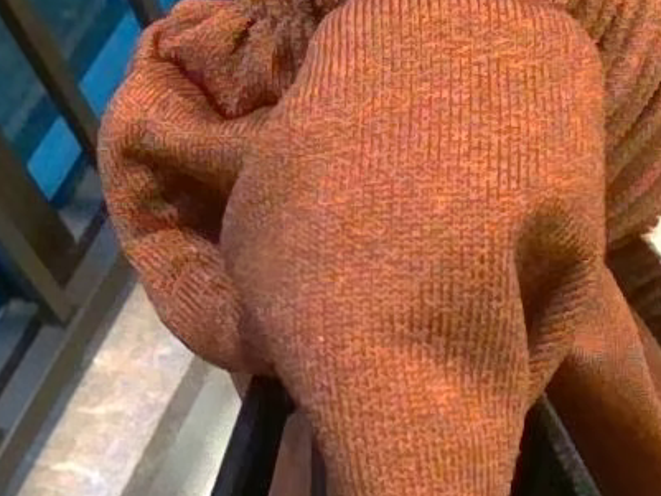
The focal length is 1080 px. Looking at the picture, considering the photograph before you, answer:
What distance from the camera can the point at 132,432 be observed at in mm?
929

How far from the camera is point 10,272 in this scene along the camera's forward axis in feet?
2.999

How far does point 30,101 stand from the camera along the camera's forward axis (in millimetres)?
907

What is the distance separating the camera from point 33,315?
952 mm

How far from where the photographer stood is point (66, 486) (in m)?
0.892
